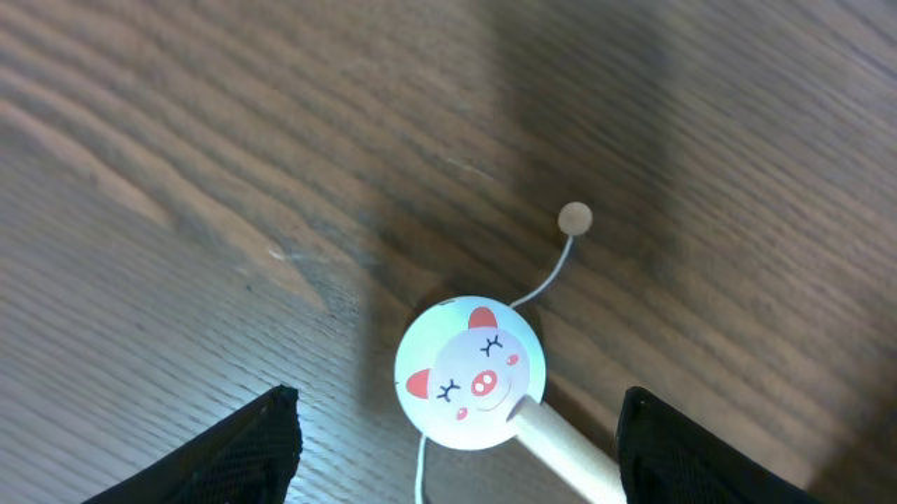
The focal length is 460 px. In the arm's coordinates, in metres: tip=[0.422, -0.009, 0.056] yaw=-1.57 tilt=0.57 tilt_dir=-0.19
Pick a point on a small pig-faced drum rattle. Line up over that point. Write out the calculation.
Small pig-faced drum rattle: pixel (470, 371)
Spot straight below the gripper: (429, 372)
Error right in the picture ≈ 0.014 m
Error up in the picture ≈ 0.000 m
Picture right, in the arm's axes = (cos(yaw), sin(yaw)) = (cos(-1.57), sin(-1.57)) = (0.001, -1.000)
Picture up, in the arm's axes = (-sin(yaw), cos(yaw)) = (1.000, 0.001)
Move = error right · picture right + error up · picture up = 0.014 · (0.001, -1.000) + 0.000 · (1.000, 0.001) = (0.000, -0.014) m
Goal = tip + move = (0.422, -0.009) + (0.000, -0.014) = (0.422, -0.023) m
Distance to move = √(0.000² + (-0.014)²) = 0.014 m
Lined up already (within 0.02 m)? 0.014 < 0.02, so yes
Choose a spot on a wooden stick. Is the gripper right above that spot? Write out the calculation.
Wooden stick: pixel (569, 451)
Spot straight below the gripper: (429, 372)
Error right in the picture ≈ 0.048 m
Error up in the picture ≈ -0.026 m
Picture right, in the arm's axes = (cos(yaw), sin(yaw)) = (cos(-1.57), sin(-1.57)) = (0.001, -1.000)
Picture up, in the arm's axes = (-sin(yaw), cos(yaw)) = (1.000, 0.001)
Move = error right · picture right + error up · picture up = 0.048 · (0.001, -1.000) + (-0.026) · (1.000, 0.001) = (-0.026, -0.048) m
Goal = tip + move = (0.422, -0.009) + (-0.026, -0.048) = (0.396, -0.057) m
Distance to move = √((-0.026)² + (-0.048)²) = 0.055 m
Lined up (within 0.02 m)? 0.055 ≥ 0.02, so no
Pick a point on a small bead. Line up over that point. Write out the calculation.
Small bead: pixel (575, 217)
Spot straight below the gripper: (429, 372)
Error right in the picture ≈ 0.054 m
Error up in the picture ≈ 0.054 m
Picture right, in the arm's axes = (cos(yaw), sin(yaw)) = (cos(-1.57), sin(-1.57)) = (0.001, -1.000)
Picture up, in the arm's axes = (-sin(yaw), cos(yaw)) = (1.000, 0.001)
Move = error right · picture right + error up · picture up = 0.054 · (0.001, -1.000) + 0.054 · (1.000, 0.001) = (0.054, -0.054) m
Goal = tip + move = (0.422, -0.009) + (0.054, -0.054) = (0.476, -0.063) m
Distance to move = √(0.054² + (-0.054)²) = 0.076 m
Lined up already (within 0.02 m)? 0.076 ≥ 0.02, so no
